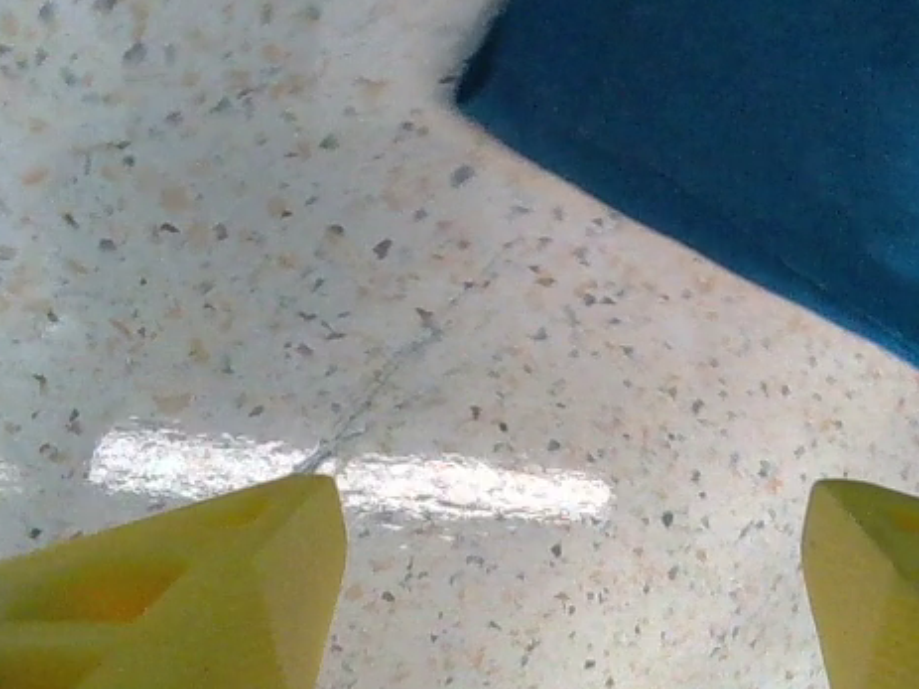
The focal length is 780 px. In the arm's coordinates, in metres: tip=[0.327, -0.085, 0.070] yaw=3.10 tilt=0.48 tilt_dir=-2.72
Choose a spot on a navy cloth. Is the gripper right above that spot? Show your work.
Navy cloth: pixel (850, 20)
Where the gripper would land: (441, 342)
Gap right in the picture ≈ 0.084 m
Gap up in the picture ≈ 0.058 m
Picture right, in the arm's axes = (cos(yaw), sin(yaw)) = (cos(3.10), sin(3.10)) = (-0.999, 0.042)
Picture up, in the arm's axes = (-sin(yaw), cos(yaw)) = (-0.042, -0.999)
Move = gap right * picture right + gap up * picture up = 0.084 * (-0.999, 0.042) + 0.058 * (-0.042, -0.999) = (-0.086, -0.054) m
Target = tip + move = (0.327, -0.085) + (-0.086, -0.054) = (0.241, -0.139) m
Length of the move = sqrt((-0.086)^2 + (-0.054)^2) = 0.102 m
Lined up (within 0.02 m)? 0.102 >= 0.02, so no
